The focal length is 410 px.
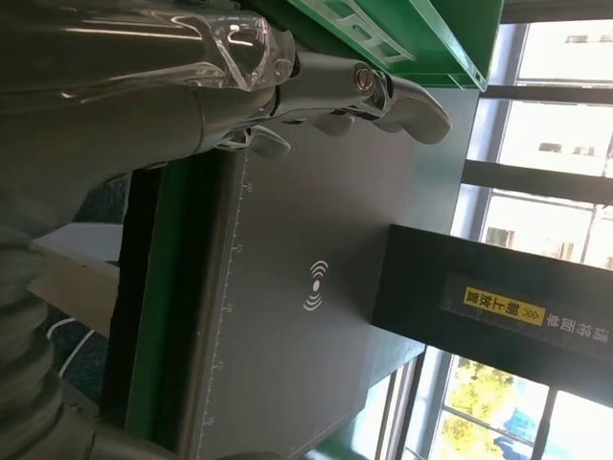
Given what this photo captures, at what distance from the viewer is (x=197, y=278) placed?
312 mm

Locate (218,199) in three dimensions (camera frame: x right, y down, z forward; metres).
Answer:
(-0.063, -0.022, 0.305)

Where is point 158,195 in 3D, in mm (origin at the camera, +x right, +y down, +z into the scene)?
(-102, -24, 294)

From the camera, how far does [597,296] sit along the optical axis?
16.82 inches

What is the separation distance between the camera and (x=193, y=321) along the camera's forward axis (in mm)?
313

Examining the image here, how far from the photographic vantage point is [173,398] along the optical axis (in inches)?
12.54

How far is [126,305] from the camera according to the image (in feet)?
1.02

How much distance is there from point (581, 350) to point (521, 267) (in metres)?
0.11

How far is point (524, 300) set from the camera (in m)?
0.47

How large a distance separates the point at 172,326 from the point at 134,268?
0.172 feet

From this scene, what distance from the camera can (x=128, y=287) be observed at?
0.31 m

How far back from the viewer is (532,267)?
46.6cm

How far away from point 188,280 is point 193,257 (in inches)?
0.72

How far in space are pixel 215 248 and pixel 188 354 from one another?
82mm

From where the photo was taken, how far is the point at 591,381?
16.64 inches

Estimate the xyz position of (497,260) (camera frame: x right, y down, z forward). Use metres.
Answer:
(0.234, 0.037, 0.489)

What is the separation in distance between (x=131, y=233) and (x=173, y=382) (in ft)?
0.38
